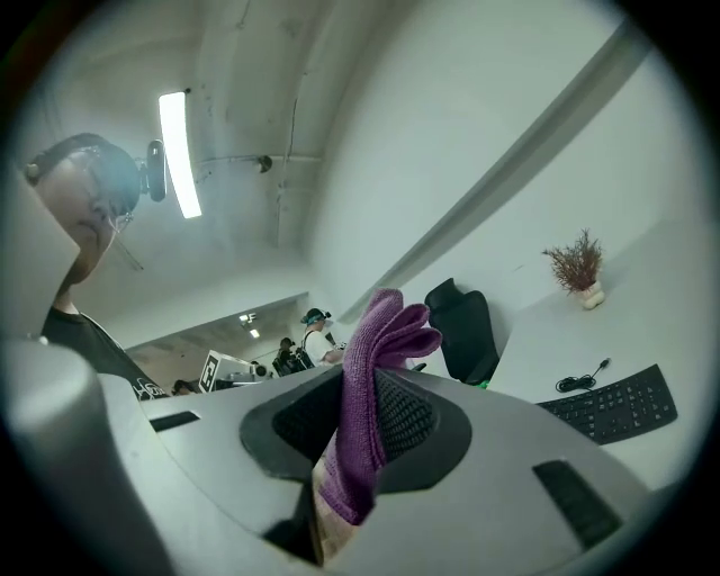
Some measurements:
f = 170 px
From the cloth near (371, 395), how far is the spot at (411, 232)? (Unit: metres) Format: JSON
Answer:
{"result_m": 1.209}
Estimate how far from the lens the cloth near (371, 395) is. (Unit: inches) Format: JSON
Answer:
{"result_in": 3.7}
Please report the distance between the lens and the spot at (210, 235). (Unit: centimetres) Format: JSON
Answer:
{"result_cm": 196.9}
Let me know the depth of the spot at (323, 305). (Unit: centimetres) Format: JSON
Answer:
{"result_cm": 269.5}
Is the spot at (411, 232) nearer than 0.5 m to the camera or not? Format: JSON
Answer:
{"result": false}
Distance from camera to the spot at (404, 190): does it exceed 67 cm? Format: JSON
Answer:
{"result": true}
